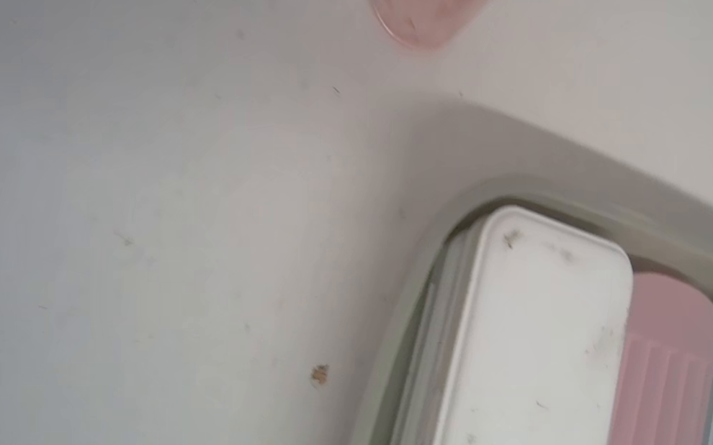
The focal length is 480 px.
Query: Not the pixel distance, the real one: how far is the spot at pixel (152, 5) from the spot at pixel (27, 47) in millimeters?
Result: about 64 mm
Query: From this vantage point, how far off is the spot at pixel (579, 37) in millimeters?
Result: about 340 mm
Query: What depth does the camera see the spot at pixel (510, 346) at in millimeters?
Result: about 234 mm
Query: How do the spot at pixel (302, 131) and the spot at pixel (549, 252) compare, which is closer to the camera?
Result: the spot at pixel (549, 252)
